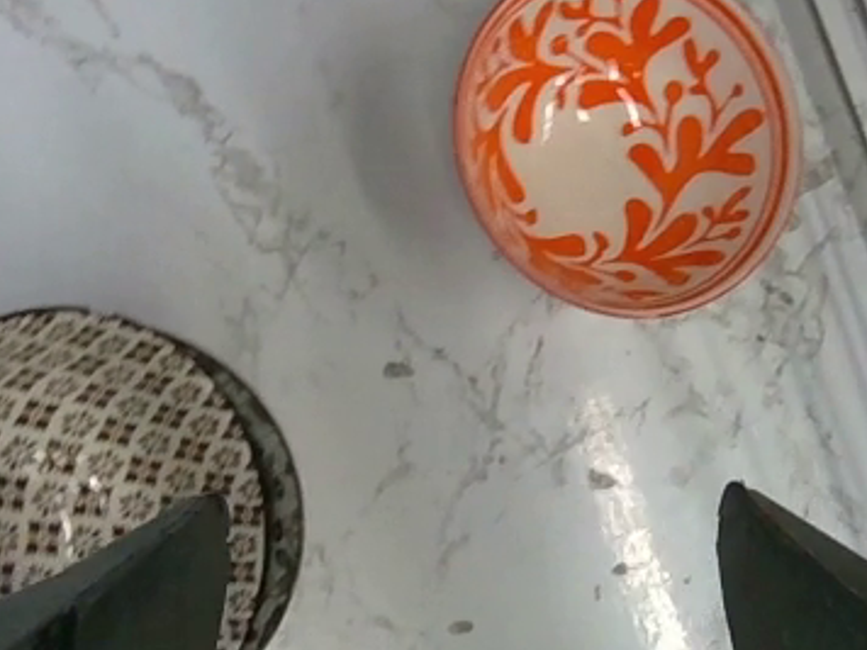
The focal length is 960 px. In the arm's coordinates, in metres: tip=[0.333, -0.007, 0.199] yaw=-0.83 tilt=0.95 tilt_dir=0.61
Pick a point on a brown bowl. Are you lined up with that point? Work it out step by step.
Brown bowl: pixel (30, 485)
Where the gripper would land if it went straight down: (380, 473)
Error right in the picture ≈ -0.104 m
Error up in the picture ≈ -0.001 m
Picture right, in the arm's axes = (cos(yaw), sin(yaw)) = (cos(-0.83), sin(-0.83)) = (0.675, -0.738)
Picture up, in the arm's axes = (-sin(yaw), cos(yaw)) = (0.738, 0.675)
Move = error right · picture right + error up · picture up = -0.104 · (0.675, -0.738) + (-0.001) · (0.738, 0.675) = (-0.071, 0.076) m
Goal = tip + move = (0.333, -0.007) + (-0.071, 0.076) = (0.262, 0.069) m
Length of the move = √((-0.071)² + 0.076²) = 0.104 m
Lined up (within 0.02 m)? 0.104 ≥ 0.02, so no
